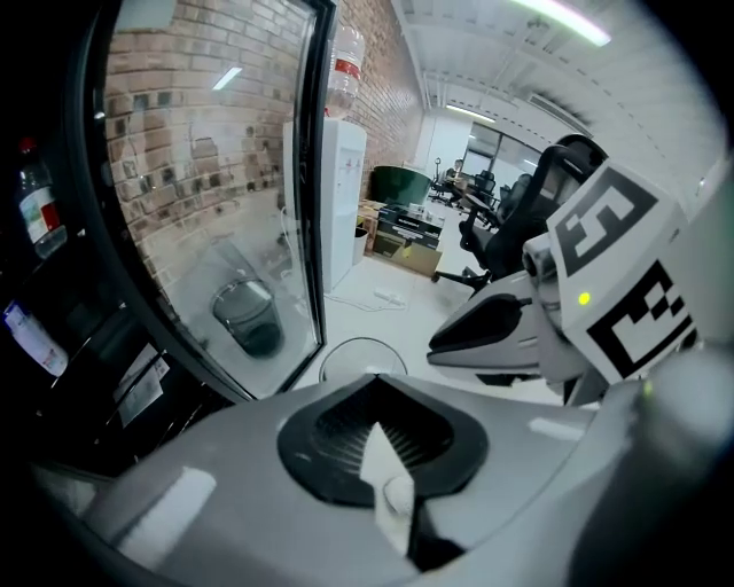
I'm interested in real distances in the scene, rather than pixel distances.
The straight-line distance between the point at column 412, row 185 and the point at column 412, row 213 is 81 cm.
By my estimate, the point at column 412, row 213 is 118 cm from the camera.
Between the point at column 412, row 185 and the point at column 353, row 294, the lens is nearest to the point at column 353, row 294.
